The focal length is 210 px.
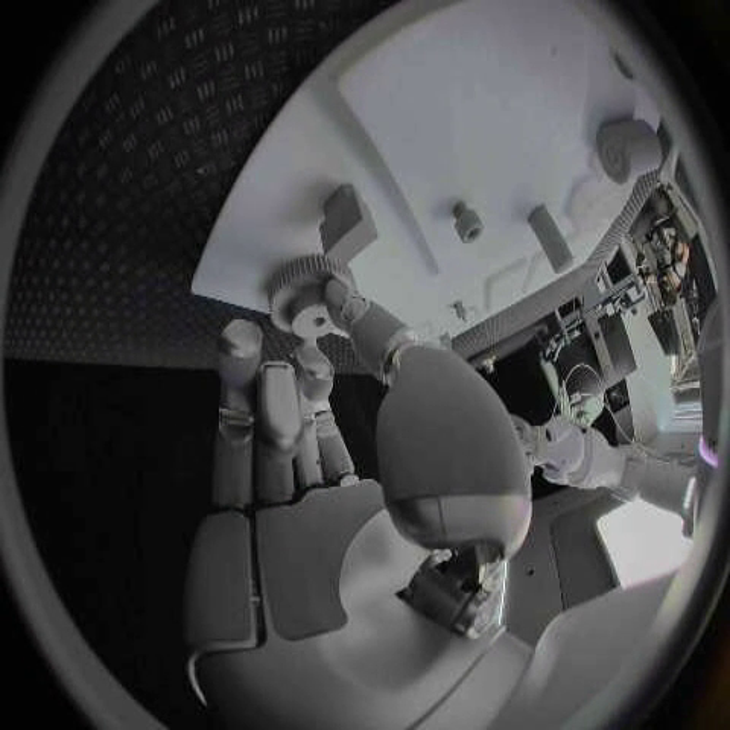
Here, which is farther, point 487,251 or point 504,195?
point 487,251

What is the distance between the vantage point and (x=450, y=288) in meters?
0.20

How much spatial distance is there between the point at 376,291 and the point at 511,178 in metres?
0.12

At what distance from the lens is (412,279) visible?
16.4 centimetres

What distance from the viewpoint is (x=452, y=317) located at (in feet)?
0.89

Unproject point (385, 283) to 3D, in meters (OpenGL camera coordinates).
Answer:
(0.021, 0.052, -0.160)

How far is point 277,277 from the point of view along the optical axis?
4.60 inches

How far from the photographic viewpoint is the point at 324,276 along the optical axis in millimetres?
120

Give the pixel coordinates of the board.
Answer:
(473,107)

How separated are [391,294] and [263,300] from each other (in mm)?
106

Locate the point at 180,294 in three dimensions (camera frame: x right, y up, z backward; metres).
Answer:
(-0.114, 0.036, -0.098)

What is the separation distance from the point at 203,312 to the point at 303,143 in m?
0.12

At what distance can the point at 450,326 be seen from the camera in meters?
0.30

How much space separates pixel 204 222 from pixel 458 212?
0.412 feet

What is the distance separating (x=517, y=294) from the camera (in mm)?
253

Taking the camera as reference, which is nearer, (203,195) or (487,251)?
(203,195)

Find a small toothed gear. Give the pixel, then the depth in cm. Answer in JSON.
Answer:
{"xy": [303, 291], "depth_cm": 12.4}

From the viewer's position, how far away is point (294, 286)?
0.387ft

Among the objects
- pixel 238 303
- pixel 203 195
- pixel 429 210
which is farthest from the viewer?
pixel 238 303
